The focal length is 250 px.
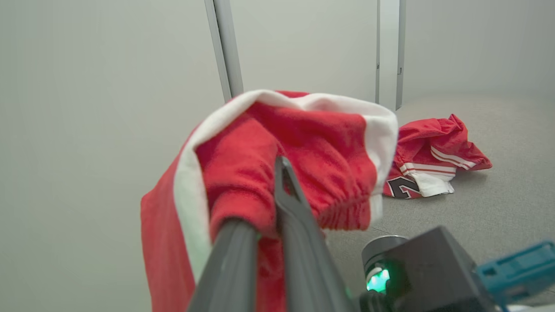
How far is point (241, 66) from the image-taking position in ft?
2.177

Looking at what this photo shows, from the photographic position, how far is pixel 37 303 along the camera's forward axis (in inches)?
15.68

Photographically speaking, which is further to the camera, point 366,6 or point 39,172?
point 366,6

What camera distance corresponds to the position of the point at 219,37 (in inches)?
23.41

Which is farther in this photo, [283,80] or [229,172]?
[283,80]

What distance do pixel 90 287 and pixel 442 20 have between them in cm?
158.6

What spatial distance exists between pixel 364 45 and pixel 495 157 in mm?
937

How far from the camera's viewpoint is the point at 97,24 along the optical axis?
402mm

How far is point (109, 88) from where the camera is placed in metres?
0.434

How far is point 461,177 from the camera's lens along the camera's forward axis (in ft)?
1.507

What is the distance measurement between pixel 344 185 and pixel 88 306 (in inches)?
23.84

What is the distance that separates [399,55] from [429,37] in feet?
0.550

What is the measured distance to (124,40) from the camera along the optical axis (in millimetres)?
438

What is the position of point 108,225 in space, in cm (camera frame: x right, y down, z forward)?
(-32.7, 13.4, 47.2)

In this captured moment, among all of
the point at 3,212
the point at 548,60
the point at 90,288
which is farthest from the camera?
the point at 548,60

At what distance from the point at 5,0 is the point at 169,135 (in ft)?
1.058

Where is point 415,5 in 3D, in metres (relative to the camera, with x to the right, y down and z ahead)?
(0.681, -0.747, 1.181)

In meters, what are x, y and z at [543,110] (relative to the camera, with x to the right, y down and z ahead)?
(0.802, -0.136, 0.712)

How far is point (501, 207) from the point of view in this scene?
381 millimetres

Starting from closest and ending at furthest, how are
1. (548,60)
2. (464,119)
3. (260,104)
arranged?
1. (260,104)
2. (464,119)
3. (548,60)

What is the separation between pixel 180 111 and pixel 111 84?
14.5cm

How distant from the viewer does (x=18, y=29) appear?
0.327 m

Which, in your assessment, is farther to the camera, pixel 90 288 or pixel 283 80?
pixel 283 80
